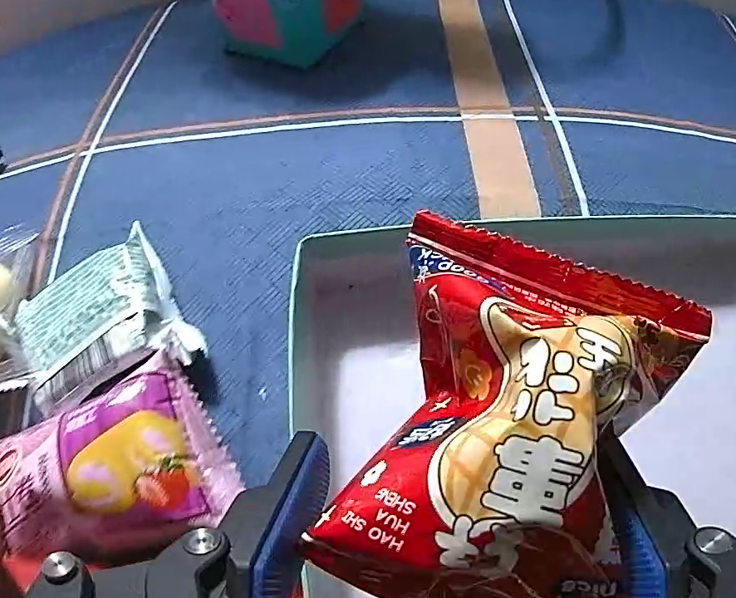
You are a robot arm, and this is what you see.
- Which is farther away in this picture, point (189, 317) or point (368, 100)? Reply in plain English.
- It would be point (368, 100).
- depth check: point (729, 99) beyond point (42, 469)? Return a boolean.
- True
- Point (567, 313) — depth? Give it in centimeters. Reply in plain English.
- Looks like 9.7 centimeters.
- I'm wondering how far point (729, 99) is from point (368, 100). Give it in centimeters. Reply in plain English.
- About 23.0 centimeters.
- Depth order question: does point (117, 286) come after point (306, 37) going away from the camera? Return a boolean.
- False
